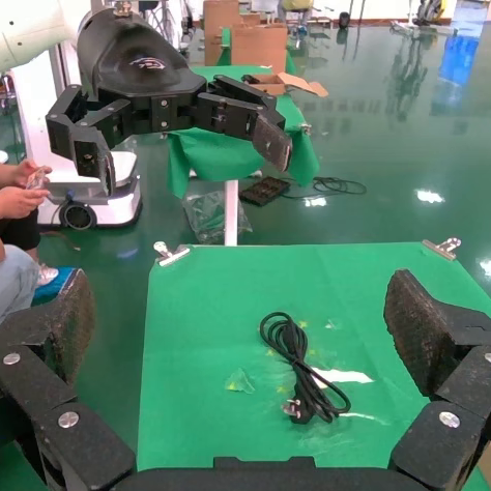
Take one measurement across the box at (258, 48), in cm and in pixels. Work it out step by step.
Real size ≈ 29.2 cm
Edges: (232, 48), (286, 48)
Apparent size = 286 - 232 = 54 px
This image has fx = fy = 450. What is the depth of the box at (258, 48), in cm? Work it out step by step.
Distance from the camera = focal length * real size / apparent size = 450 * 29.2 / 54 = 243.3 cm
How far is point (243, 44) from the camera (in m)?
2.426
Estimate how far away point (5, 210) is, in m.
1.331
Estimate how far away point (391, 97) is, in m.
3.896
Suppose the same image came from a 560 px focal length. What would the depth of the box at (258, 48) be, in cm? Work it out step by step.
Distance from the camera = focal length * real size / apparent size = 560 * 29.2 / 54 = 302.8 cm
